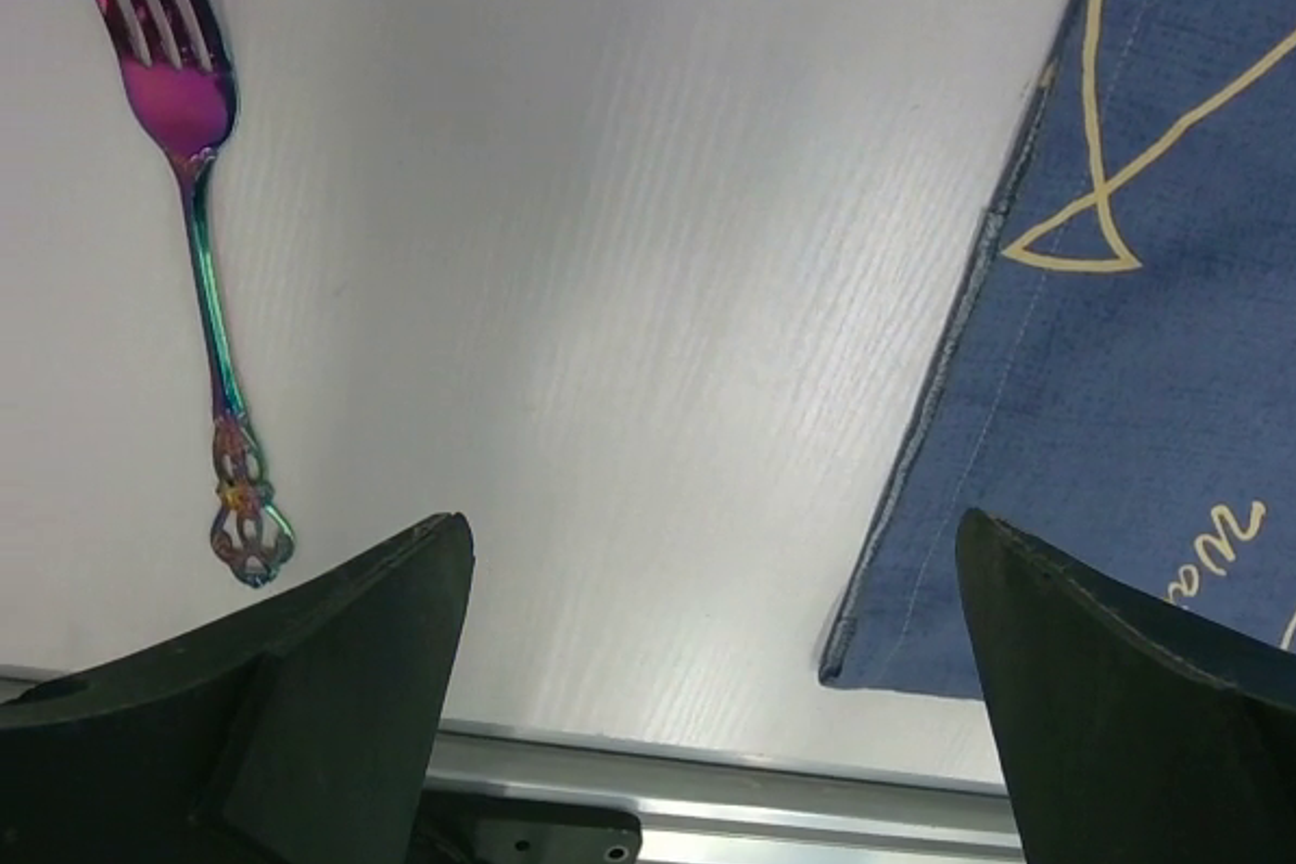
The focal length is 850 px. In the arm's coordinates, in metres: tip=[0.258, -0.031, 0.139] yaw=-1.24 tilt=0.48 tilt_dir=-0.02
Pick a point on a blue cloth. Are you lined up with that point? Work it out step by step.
Blue cloth: at (1160, 380)
Where the gripper would land: (643, 320)
Offset right in the picture ≈ 0.182 m
Offset up in the picture ≈ -0.032 m
Picture right, in the arm's axes = (cos(yaw), sin(yaw)) = (cos(-1.24), sin(-1.24)) = (0.325, -0.946)
Picture up, in the arm's axes = (-sin(yaw), cos(yaw)) = (0.946, 0.325)
Move = offset right × picture right + offset up × picture up = 0.182 × (0.325, -0.946) + (-0.032) × (0.946, 0.325) = (0.029, -0.183) m
Goal = tip + move = (0.258, -0.031) + (0.029, -0.183) = (0.287, -0.214) m
Distance to move = √(0.029² + (-0.183)²) = 0.185 m
Lined up (within 0.02 m)? 0.185 ≥ 0.02, so no
